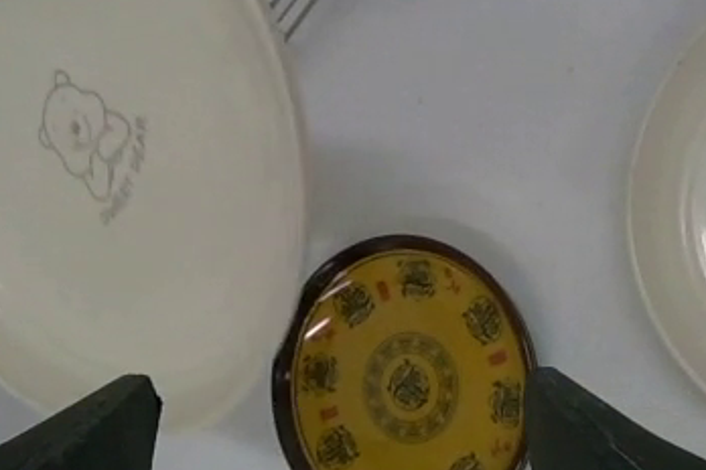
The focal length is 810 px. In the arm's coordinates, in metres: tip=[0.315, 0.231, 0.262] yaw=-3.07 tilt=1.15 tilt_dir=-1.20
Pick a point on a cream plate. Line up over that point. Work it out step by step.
Cream plate: at (59, 96)
Spot straight below the gripper: (660, 408)
Error right in the picture ≈ -0.136 m
Error up in the picture ≈ 0.103 m
Picture right, in the arm's axes = (cos(yaw), sin(yaw)) = (cos(-3.07), sin(-3.07)) = (-0.997, -0.072)
Picture up, in the arm's axes = (-sin(yaw), cos(yaw)) = (0.072, -0.997)
Move = error right × picture right + error up × picture up = -0.136 × (-0.997, -0.072) + 0.103 × (0.072, -0.997) = (0.143, -0.093) m
Goal = tip + move = (0.315, 0.231) + (0.143, -0.093) = (0.458, 0.138) m
Distance to move = √(0.143² + (-0.093)²) = 0.171 m
Lined up before the move (within 0.02 m)? 0.171 ≥ 0.02, so no
